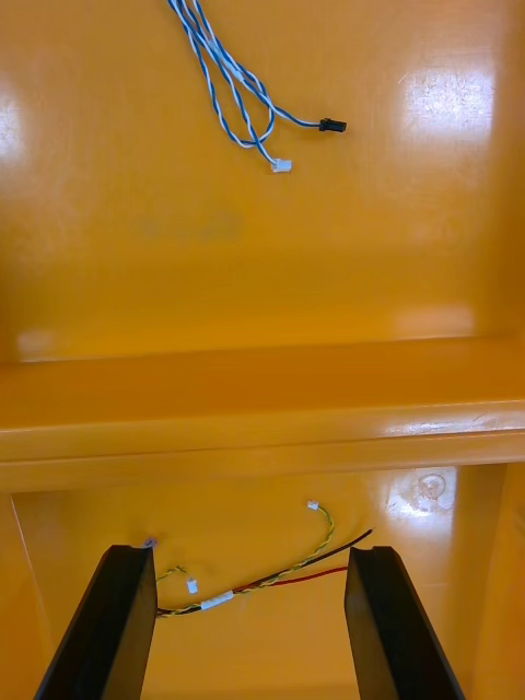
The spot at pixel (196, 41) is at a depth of 18.4 cm.
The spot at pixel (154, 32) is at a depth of 18.3 cm.
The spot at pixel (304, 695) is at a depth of 32.3 cm.
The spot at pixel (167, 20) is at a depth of 18.1 cm.
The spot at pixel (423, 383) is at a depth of 18.7 cm.
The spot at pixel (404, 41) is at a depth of 18.6 cm.
